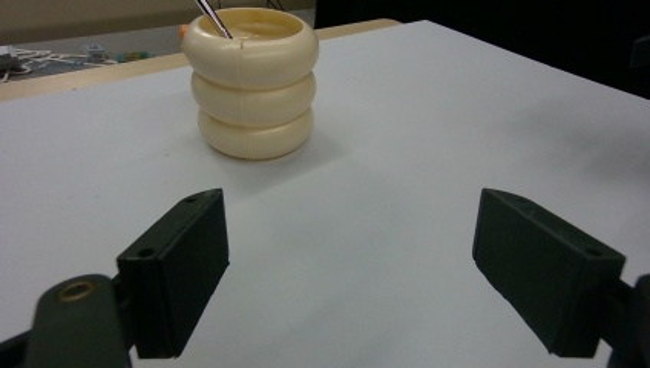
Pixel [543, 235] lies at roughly 2.9 in from the camera.
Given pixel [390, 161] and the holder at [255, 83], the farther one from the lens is pixel [390, 161].
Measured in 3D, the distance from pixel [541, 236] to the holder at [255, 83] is 8.0 in.
